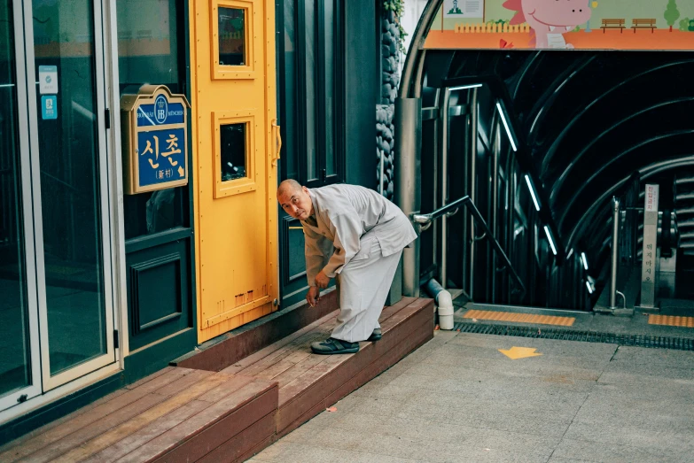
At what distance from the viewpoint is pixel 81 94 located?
4312mm

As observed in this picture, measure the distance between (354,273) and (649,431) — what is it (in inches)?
76.7

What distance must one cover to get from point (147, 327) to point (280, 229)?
1.52m

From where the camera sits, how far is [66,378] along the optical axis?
430 cm

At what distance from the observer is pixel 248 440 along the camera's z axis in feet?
15.0

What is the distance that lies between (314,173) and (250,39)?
132 cm

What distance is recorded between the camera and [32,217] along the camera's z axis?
4.00 metres

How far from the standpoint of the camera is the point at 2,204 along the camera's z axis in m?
3.88

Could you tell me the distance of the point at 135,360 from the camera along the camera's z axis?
15.6ft

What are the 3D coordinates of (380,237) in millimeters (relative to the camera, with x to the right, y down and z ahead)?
(216, 40, 5883)

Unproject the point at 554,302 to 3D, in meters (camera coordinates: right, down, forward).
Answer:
(2.30, 0.79, 10.17)

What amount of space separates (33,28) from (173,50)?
41.2 inches

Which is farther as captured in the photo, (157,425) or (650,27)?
(650,27)

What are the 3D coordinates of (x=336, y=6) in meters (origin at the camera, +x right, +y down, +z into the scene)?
(-0.08, -1.68, 6.85)

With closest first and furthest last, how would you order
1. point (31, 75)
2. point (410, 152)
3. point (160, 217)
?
point (31, 75) → point (160, 217) → point (410, 152)

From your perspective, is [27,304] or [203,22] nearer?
[27,304]

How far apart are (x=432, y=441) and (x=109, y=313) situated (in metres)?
1.82

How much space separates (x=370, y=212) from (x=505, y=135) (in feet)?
11.8

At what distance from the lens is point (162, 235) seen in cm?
488

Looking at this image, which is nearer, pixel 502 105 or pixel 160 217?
pixel 160 217

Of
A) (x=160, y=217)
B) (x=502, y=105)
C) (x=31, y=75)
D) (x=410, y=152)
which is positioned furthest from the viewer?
(x=502, y=105)

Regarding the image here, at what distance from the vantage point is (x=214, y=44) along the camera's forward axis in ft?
17.1

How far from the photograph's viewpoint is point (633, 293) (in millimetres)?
8828
